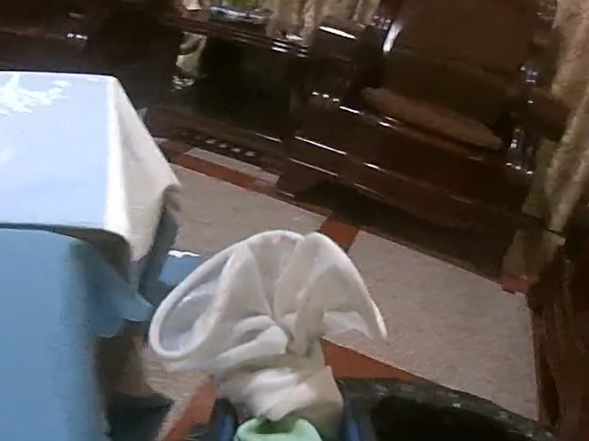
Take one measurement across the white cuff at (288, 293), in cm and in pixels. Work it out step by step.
Actual span ~ 4.3 cm
Endpoints: (225, 398), (324, 235)
Span in pixels = sqrt((324 - 225)**2 + (398 - 235)**2) = 191 px
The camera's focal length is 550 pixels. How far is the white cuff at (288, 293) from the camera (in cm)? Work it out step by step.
Depth = focal length * actual span / span in pixels = 550 * 4.3 / 191 = 12.4 cm
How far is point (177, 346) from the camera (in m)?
0.121
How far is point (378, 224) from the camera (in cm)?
183.7
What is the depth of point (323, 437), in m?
0.116
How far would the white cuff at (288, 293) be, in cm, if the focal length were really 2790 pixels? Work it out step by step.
Depth = focal length * actual span / span in pixels = 2790 * 4.3 / 191 = 62.8 cm
